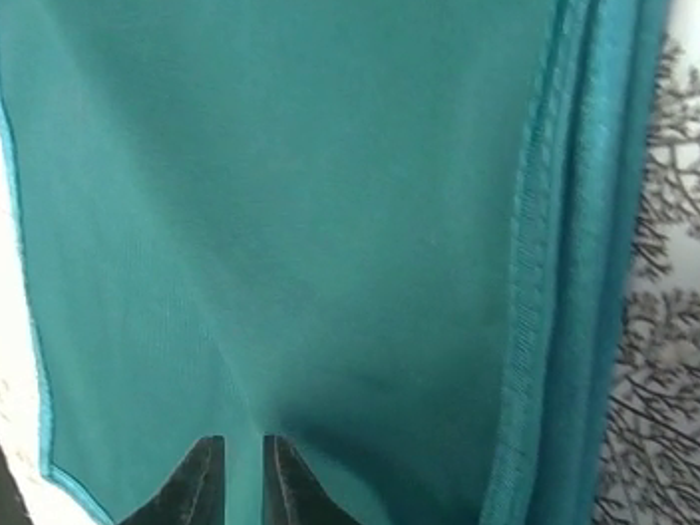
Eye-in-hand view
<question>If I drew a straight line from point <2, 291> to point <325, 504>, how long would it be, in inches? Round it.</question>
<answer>That's roughly 10 in.</answer>
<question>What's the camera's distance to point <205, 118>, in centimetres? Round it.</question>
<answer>It's roughly 17 cm from the lens.</answer>
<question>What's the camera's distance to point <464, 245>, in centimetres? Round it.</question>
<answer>About 13 cm.</answer>
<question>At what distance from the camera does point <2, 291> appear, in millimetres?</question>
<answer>315 mm, roughly.</answer>
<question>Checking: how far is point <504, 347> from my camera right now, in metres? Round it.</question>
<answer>I'd say 0.12 m.</answer>
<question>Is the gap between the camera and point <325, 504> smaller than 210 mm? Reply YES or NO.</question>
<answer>YES</answer>
